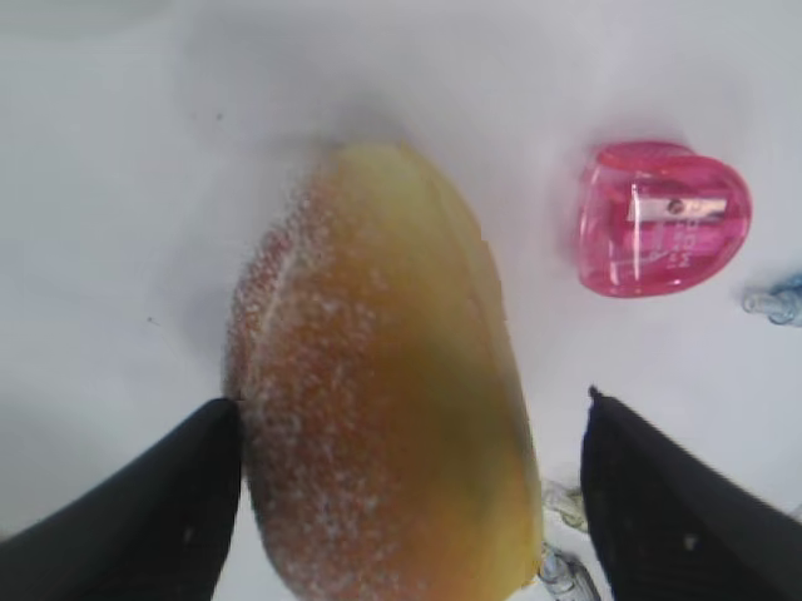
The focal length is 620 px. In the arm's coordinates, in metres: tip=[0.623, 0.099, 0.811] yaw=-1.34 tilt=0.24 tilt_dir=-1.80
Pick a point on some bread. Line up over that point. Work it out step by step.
Bread: at (382, 390)
Where the gripper would land: (413, 441)
Offset right in the picture ≈ -0.008 m
Offset up in the picture ≈ 0.022 m
Picture right, in the arm's axes = (cos(yaw), sin(yaw)) = (cos(-1.34), sin(-1.34)) = (0.229, -0.973)
Picture up, in the arm's axes = (-sin(yaw), cos(yaw)) = (0.973, 0.229)
Move = offset right × picture right + offset up × picture up = -0.008 × (0.229, -0.973) + 0.022 × (0.973, 0.229) = (0.020, 0.013) m
New position = tip + move = (0.623, 0.099) + (0.020, 0.013) = (0.643, 0.112) m
Distance to move = √(0.020² + 0.013²) = 0.024 m
Lined up already (within 0.02 m)? 0.024 ≥ 0.02, so no
